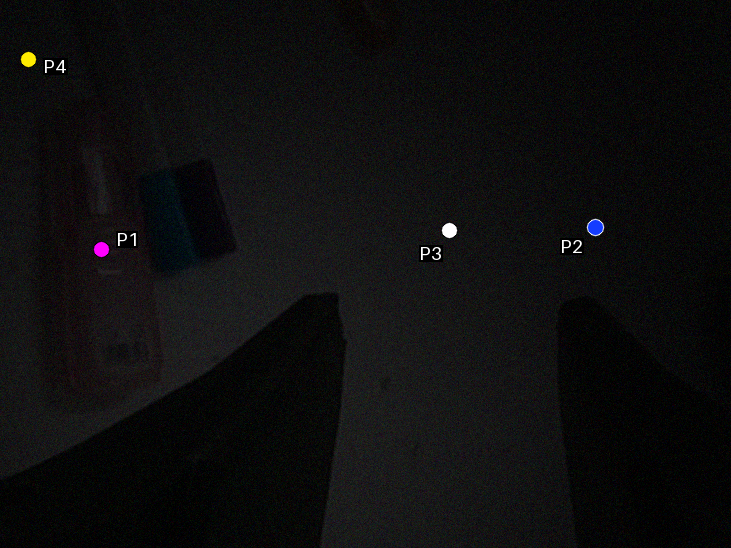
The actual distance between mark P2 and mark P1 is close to 26.8 cm.
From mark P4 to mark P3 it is 17.5 cm.
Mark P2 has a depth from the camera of 46.6 cm.
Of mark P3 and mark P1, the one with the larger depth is mark P3.
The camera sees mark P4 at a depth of 28.4 cm.
